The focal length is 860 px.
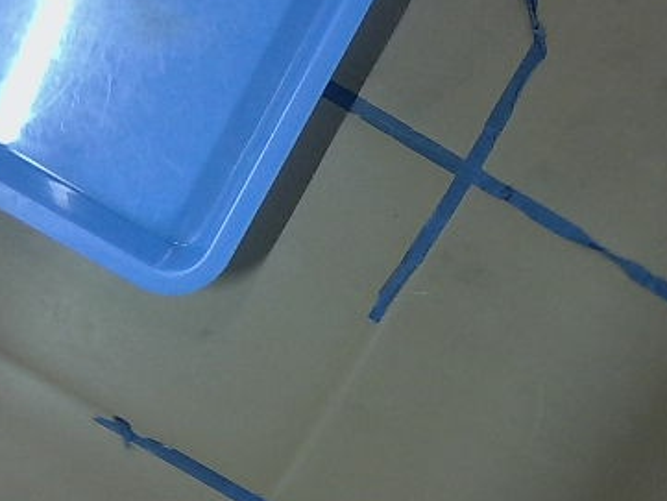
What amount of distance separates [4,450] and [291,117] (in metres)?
0.276

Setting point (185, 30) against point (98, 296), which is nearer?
point (185, 30)

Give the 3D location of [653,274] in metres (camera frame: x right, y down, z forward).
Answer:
(0.182, 0.014, 0.478)

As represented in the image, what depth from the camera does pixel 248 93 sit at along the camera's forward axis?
19.06 inches

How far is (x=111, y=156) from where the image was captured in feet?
1.637

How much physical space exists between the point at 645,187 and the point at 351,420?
217 mm

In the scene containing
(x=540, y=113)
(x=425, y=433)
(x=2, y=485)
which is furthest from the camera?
(x=2, y=485)

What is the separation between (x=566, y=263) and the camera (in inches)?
18.99

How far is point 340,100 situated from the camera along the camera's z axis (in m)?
0.480

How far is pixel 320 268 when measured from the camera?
498 mm

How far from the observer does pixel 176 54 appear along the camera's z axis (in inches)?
19.09

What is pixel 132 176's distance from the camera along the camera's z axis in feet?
1.639

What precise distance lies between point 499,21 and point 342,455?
267 mm

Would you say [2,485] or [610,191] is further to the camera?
[2,485]

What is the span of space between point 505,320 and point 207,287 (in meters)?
0.174

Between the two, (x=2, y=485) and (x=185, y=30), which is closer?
(x=185, y=30)

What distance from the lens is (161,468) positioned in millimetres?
530

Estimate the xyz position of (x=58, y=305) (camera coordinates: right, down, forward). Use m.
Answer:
(-0.162, 0.033, 0.519)

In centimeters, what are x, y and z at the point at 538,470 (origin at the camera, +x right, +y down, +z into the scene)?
(12.3, 13.2, 50.6)

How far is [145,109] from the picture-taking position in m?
0.492

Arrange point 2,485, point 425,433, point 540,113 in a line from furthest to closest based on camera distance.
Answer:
1. point 2,485
2. point 425,433
3. point 540,113

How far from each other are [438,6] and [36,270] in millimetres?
277

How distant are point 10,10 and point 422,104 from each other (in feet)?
0.767
